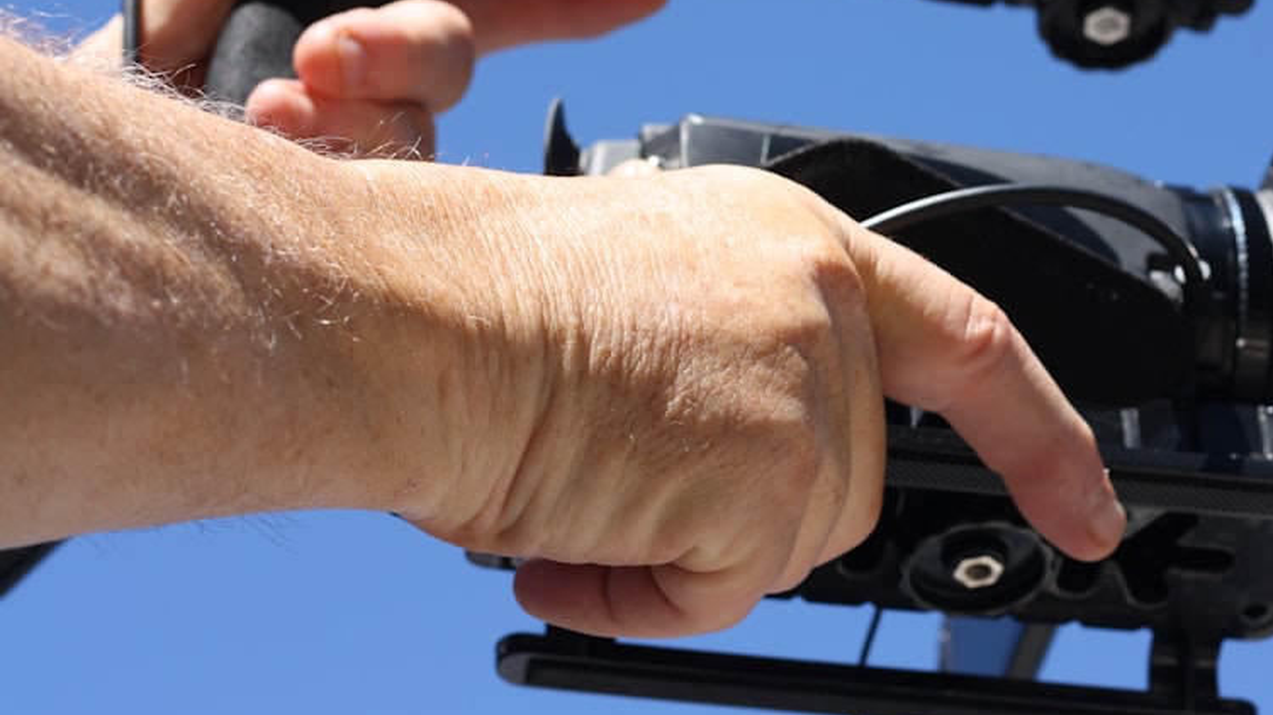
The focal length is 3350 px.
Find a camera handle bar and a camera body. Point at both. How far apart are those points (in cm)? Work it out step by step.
Camera handle bar: at (898, 693), depth ≈ 72.6 cm
Camera body: at (1160, 374), depth ≈ 70.3 cm
Offset across the image ≈ 8.9 cm
Depth offset = 72.6 - 70.3 = 2.3 cm
Straight-line distance = sqrt(offset across the image^2 + depth offset^2) = sqrt(8.9^2 + 2.3^2) = 9.2 cm
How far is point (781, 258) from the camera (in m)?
0.620
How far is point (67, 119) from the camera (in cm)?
55.3
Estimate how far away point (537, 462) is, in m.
0.603
